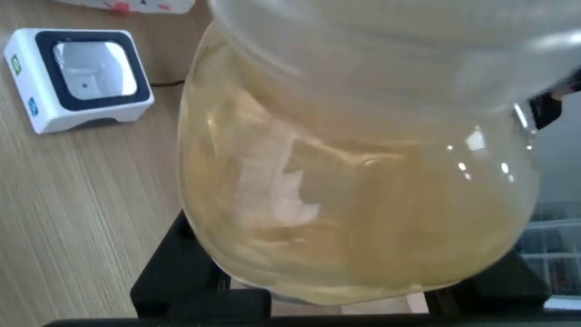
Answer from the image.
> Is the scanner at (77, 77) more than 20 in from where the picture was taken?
no
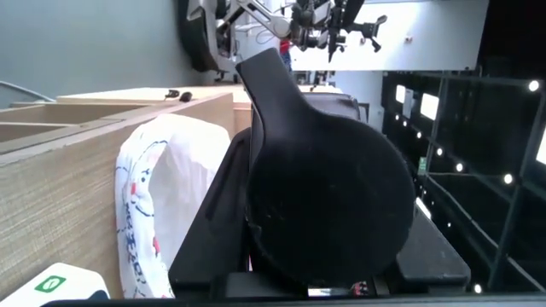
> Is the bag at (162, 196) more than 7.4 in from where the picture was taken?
yes
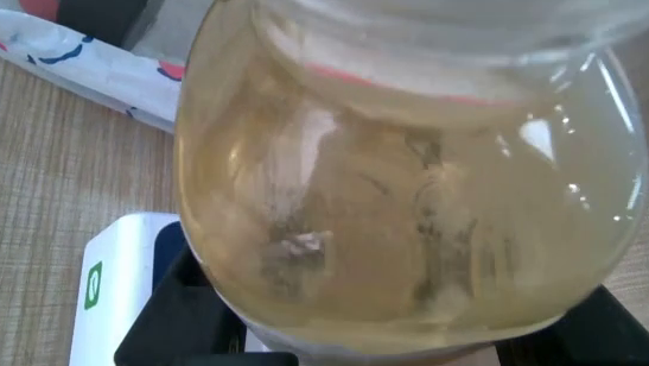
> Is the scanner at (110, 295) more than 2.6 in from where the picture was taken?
yes
